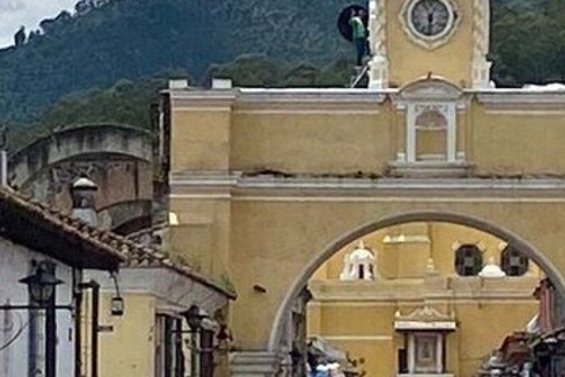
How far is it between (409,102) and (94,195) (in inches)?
664

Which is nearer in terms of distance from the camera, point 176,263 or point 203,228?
point 176,263

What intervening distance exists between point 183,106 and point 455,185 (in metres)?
6.97

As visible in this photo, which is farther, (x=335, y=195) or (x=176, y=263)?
(x=335, y=195)

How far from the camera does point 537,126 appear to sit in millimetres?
78673

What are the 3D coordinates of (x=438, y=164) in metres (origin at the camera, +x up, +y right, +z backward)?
(0.58, 3.80, -78.25)

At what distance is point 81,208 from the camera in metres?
57.1

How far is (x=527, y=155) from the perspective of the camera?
78682 millimetres

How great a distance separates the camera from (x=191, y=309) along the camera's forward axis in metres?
63.6

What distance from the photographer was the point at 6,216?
38.4 m

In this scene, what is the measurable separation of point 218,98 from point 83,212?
74.8ft

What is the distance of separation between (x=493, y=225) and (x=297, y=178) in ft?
16.3

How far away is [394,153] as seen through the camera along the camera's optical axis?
258 feet

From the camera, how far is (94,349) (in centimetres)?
4732

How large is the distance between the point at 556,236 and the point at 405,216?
376 cm

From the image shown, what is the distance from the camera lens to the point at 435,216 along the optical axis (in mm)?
78703

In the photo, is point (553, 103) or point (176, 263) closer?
point (176, 263)

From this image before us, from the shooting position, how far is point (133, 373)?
188 ft

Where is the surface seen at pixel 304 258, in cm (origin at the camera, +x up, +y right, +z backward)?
(-172, 53, -7915)

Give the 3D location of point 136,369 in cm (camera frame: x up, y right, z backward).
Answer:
(-323, -262, -5736)

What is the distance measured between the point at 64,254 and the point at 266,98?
36.0 metres
